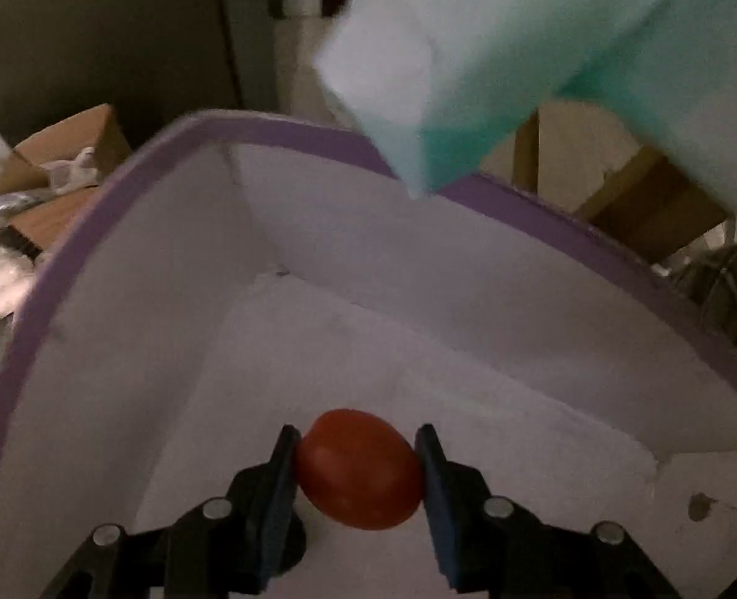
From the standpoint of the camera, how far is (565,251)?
0.363 feet

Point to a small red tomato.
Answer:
[360,470]

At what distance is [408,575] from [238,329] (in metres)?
0.163

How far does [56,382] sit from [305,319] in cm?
13.3

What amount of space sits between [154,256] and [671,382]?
218 mm

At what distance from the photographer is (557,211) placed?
4.07 inches

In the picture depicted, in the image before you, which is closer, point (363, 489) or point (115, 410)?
point (363, 489)

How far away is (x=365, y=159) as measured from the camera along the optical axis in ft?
0.369

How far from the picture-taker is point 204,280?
0.158 metres

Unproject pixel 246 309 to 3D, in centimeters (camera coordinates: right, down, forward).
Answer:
(-6.7, 0.5, 20.2)

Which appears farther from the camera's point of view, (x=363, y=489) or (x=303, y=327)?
(x=303, y=327)

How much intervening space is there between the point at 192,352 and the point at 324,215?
0.304ft

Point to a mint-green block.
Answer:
(485, 60)

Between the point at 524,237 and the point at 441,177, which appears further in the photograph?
the point at 524,237

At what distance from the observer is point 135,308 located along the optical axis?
12.0 centimetres

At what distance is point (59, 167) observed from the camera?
0.535 m

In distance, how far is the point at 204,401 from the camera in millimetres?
183

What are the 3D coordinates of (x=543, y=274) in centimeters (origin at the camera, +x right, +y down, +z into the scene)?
(6.1, -1.0, 12.3)

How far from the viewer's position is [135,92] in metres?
0.556
